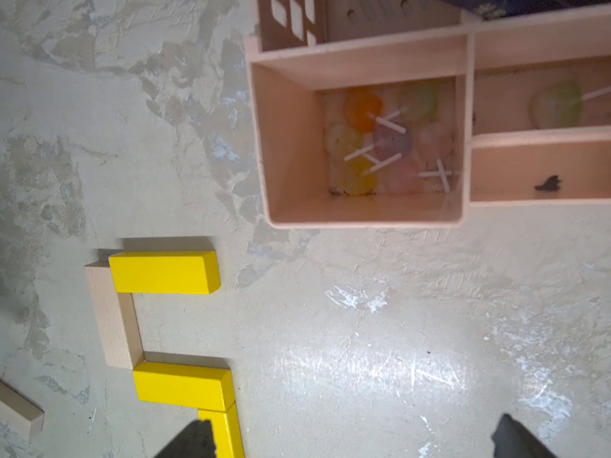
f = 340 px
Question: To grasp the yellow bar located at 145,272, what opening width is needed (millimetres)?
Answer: Approximately 32 mm.

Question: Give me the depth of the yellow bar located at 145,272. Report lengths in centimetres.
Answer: Approximately 27.4 cm.

